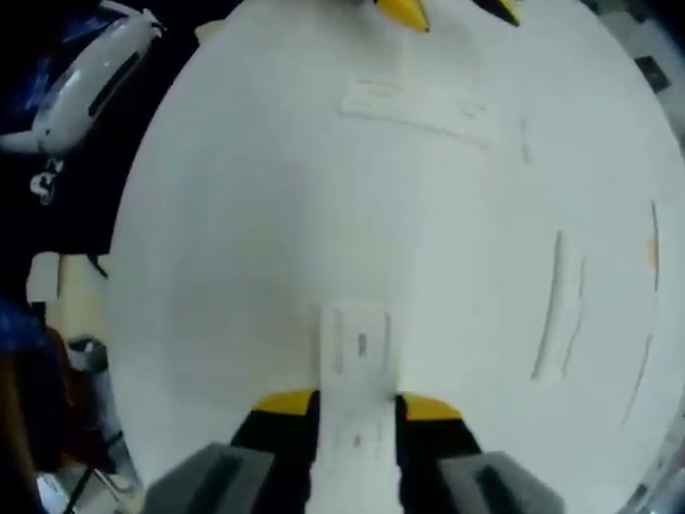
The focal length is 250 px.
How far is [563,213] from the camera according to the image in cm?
13.0

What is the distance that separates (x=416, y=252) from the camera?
13.3 cm

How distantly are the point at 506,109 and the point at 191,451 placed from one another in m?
0.363

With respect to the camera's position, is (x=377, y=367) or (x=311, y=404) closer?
(x=311, y=404)

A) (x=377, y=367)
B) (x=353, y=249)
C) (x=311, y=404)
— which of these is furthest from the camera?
(x=353, y=249)

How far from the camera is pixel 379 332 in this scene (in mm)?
126

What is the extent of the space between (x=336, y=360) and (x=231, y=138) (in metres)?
0.155

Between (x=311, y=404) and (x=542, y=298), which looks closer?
(x=311, y=404)

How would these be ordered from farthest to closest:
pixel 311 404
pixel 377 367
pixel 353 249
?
1. pixel 353 249
2. pixel 377 367
3. pixel 311 404

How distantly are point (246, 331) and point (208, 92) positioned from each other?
0.191 meters

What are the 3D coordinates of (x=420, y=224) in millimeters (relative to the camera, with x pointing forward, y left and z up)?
(135, -43, 19)

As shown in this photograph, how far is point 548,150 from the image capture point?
135 millimetres

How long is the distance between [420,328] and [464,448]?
0.251 feet

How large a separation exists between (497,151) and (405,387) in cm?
16.4

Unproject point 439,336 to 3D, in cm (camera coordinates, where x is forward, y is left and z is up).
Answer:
(12.7, -5.3, -4.4)

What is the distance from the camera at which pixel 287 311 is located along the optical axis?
0.133 meters

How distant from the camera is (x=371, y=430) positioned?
11.0cm

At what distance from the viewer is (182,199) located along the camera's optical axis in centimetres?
14.5

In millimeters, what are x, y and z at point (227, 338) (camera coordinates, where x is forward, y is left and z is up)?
(133, 69, -48)

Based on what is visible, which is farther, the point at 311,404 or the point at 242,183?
the point at 242,183

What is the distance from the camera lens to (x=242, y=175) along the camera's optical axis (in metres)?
0.143

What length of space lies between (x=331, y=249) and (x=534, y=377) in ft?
0.527

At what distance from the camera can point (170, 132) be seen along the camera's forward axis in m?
0.153
